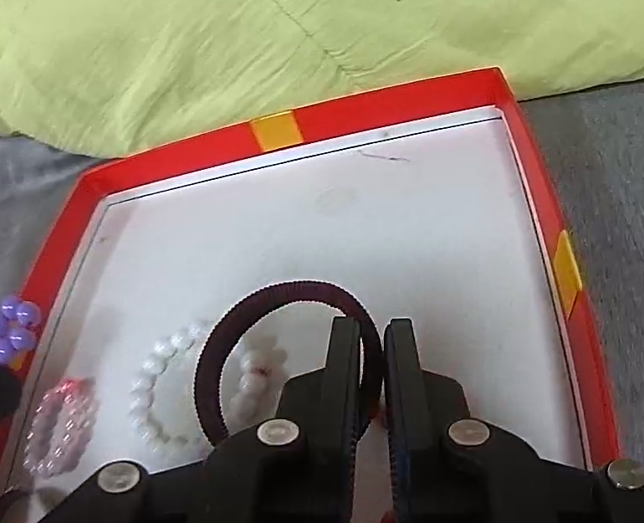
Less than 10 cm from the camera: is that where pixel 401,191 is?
no
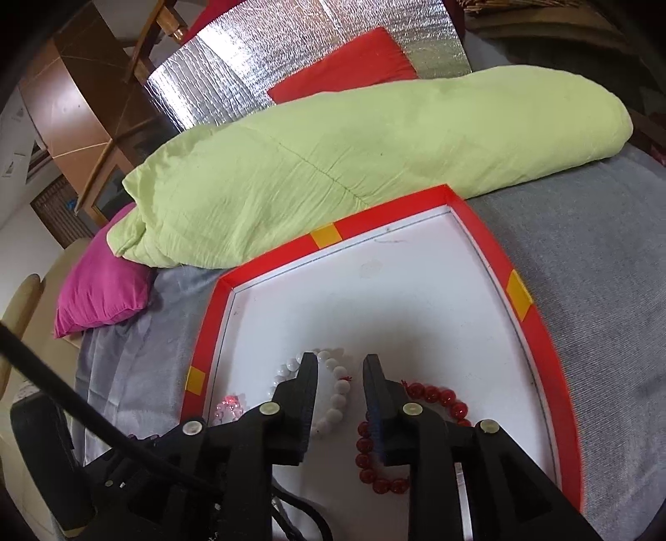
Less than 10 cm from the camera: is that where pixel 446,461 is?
yes
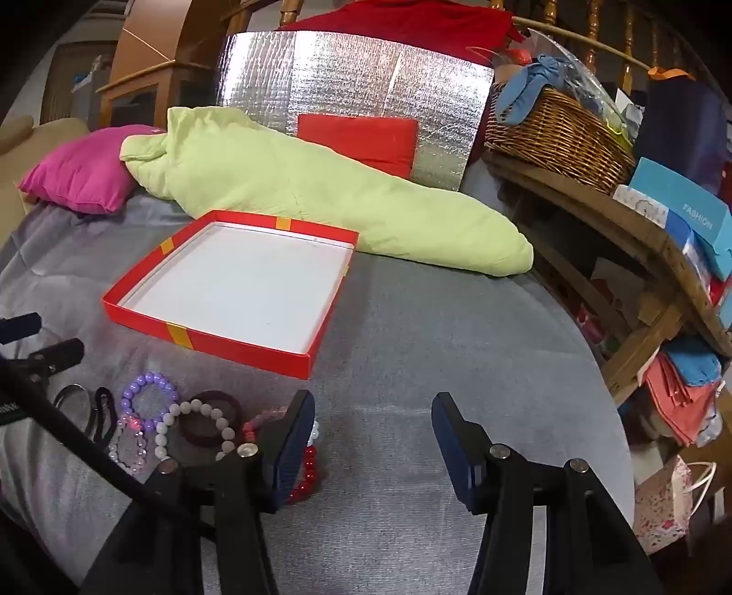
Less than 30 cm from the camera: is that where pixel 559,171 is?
no
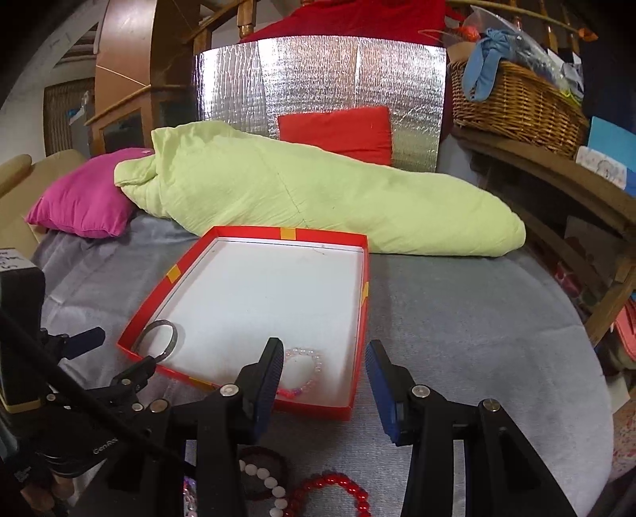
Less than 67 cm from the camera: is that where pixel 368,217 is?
yes
